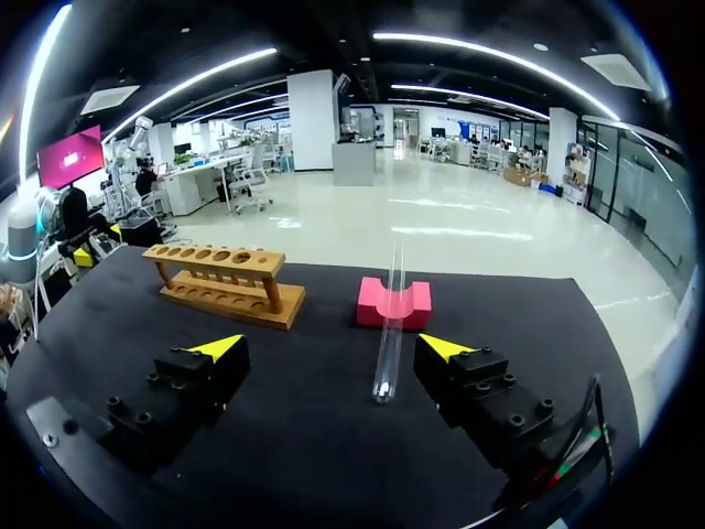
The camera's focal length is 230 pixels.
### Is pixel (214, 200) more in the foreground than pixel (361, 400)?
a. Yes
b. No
b.

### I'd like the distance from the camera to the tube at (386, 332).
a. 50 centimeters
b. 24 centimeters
b.

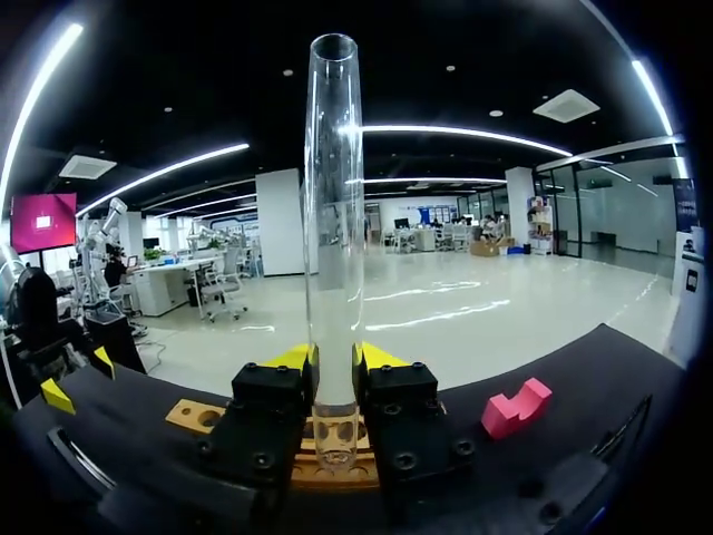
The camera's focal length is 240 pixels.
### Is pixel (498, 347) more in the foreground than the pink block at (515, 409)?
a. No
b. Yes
a.

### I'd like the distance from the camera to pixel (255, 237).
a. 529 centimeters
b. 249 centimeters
a.

